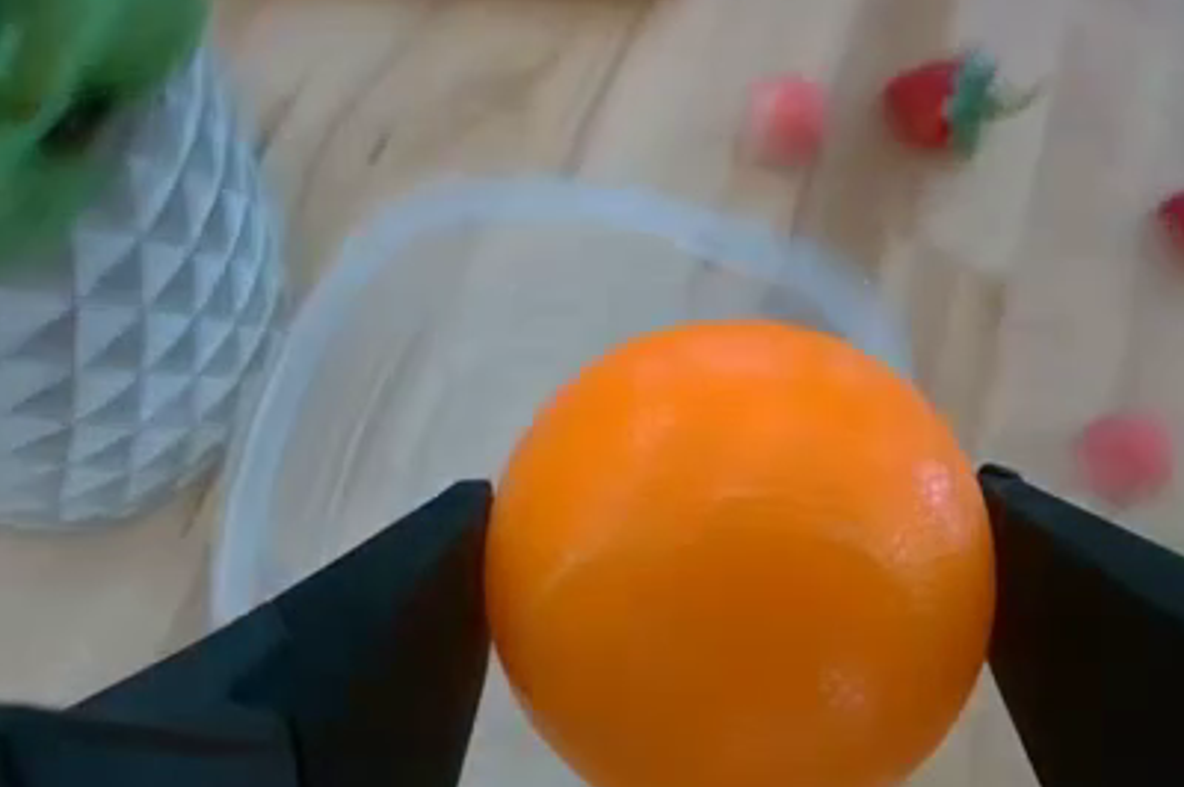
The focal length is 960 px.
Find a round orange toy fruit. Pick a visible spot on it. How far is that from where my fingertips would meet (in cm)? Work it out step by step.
Where the fingertips would meet: at (725, 520), depth ~ 11.0 cm
Round orange toy fruit: at (741, 563), depth ~ 7.9 cm
Forward = object depth - fingertip depth = 7.9 - 11.0 = -3.1 cm
Right of the fingertips ~ -0.1 cm
Down from the fingertips ~ -0.2 cm
Total distance = sqrt(forward**2 + right**2 + down**2) = sqrt((-3.1)**2 + (-0.1)**2 + (-0.2)**2) = 3.1 cm
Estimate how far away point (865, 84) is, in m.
0.365
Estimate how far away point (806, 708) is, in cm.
8.1
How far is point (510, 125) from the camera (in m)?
0.339
